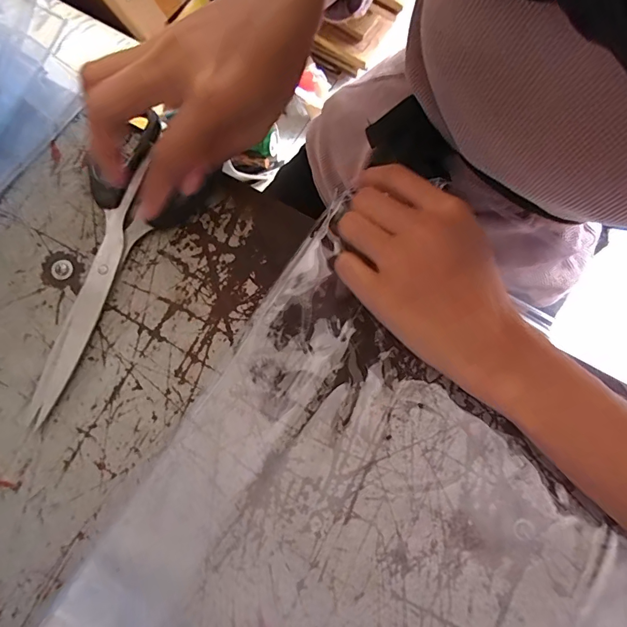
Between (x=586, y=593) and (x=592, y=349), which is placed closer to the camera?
(x=586, y=593)

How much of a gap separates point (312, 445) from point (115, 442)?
0.11 metres

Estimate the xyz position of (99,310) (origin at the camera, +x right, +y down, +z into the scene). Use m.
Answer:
(-0.123, -0.002, 0.235)

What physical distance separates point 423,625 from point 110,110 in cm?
30.1

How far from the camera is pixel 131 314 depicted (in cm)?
24.0

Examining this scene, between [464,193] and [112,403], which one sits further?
[464,193]

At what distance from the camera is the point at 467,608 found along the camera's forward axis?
0.702 feet

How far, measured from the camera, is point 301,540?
21.8cm

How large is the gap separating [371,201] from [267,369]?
110mm

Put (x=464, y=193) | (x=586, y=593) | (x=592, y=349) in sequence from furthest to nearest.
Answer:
(x=592, y=349), (x=464, y=193), (x=586, y=593)

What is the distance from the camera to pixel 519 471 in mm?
229

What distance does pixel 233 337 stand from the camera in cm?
23.8

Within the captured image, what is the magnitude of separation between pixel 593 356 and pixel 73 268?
1.44 m

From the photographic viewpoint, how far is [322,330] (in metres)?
0.24

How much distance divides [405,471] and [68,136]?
29.1cm

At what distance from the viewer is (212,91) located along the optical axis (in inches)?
7.41

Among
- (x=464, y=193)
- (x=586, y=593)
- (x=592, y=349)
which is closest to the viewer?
(x=586, y=593)

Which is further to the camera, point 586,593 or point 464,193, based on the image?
point 464,193

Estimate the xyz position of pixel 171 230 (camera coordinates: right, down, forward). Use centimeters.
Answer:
(-8.7, -5.1, 25.1)

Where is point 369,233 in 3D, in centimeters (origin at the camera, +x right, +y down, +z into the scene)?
(2.9, -4.1, 20.8)

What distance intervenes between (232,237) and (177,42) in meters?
0.10

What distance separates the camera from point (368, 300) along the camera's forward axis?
208mm

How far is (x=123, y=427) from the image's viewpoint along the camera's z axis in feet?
0.75
